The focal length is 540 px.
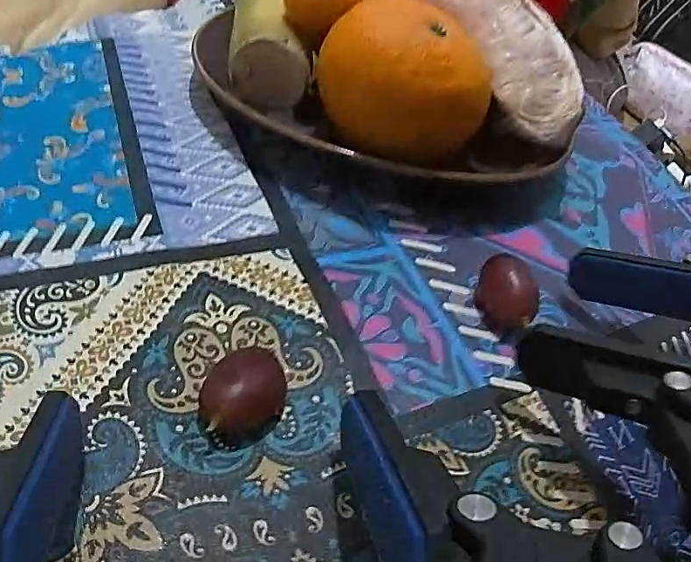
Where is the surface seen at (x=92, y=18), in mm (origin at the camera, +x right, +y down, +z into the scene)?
(-197, -219, 368)

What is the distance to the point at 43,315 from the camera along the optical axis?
5.39 inches

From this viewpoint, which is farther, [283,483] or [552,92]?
[552,92]

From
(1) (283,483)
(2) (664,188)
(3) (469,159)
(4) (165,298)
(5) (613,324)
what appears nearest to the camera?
(1) (283,483)

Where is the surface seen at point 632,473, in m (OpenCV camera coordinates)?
(0.094, 0.059, 0.145)

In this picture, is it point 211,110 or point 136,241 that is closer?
point 136,241

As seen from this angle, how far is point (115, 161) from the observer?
0.190m

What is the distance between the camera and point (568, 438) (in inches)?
5.90

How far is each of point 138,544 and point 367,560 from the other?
0.172 ft

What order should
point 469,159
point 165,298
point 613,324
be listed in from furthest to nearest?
1. point 469,159
2. point 613,324
3. point 165,298

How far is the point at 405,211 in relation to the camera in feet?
0.671

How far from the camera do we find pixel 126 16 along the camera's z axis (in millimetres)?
376

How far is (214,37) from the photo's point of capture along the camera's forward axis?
0.239 meters

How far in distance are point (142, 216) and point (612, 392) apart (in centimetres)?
15.5

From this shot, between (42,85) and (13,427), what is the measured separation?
0.594 feet

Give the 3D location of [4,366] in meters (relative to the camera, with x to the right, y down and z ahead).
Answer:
(-0.090, 0.024, 0.122)

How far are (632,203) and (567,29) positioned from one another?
1.594ft

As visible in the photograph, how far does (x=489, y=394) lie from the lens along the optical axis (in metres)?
0.154

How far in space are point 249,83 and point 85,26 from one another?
0.263 meters

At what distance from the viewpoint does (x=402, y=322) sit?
0.166 metres

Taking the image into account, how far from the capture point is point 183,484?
0.116 meters

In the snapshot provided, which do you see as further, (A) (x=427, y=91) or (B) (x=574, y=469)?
(A) (x=427, y=91)

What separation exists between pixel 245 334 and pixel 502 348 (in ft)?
0.269
